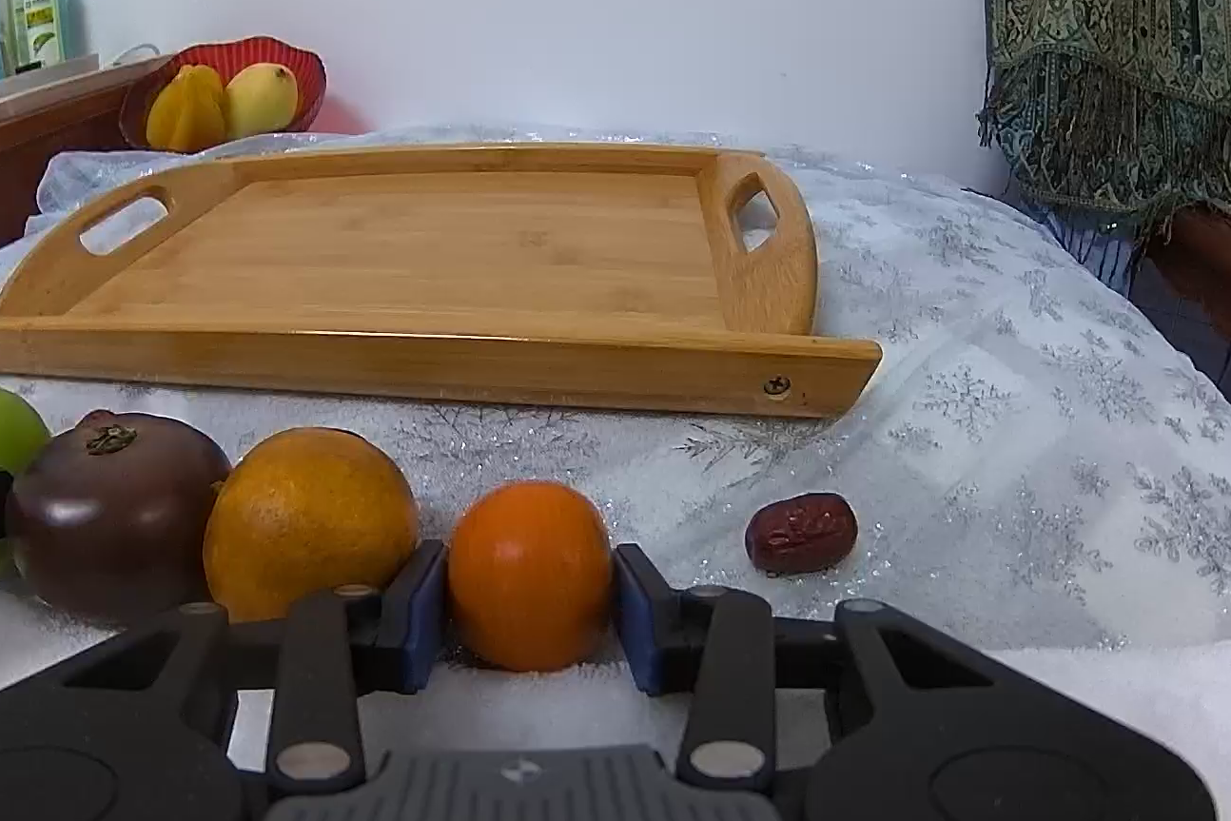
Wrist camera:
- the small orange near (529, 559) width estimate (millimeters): 30
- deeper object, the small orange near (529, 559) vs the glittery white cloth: glittery white cloth
